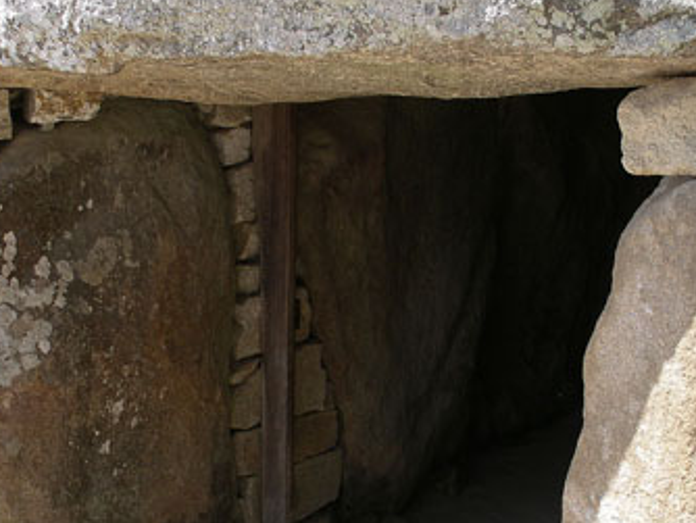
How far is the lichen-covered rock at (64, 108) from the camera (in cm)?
317.6
